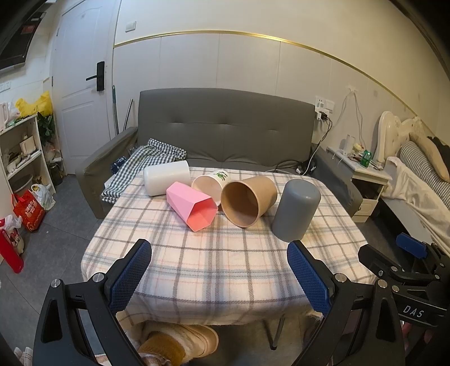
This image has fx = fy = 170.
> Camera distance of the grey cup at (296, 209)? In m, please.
0.261
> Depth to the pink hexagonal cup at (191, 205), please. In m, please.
0.277
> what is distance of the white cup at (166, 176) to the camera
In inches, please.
14.1
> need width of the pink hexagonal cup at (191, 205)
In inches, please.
2.3
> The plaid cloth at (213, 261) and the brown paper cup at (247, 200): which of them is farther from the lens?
brown paper cup
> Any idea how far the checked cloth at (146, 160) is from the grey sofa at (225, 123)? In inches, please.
19.9
